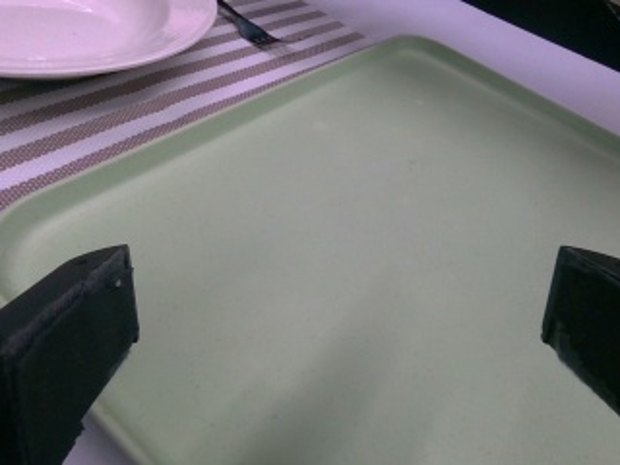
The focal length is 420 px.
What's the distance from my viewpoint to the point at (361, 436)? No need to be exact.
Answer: ~14cm
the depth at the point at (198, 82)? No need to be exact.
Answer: ~27cm
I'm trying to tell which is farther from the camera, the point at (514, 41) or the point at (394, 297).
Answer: the point at (514, 41)
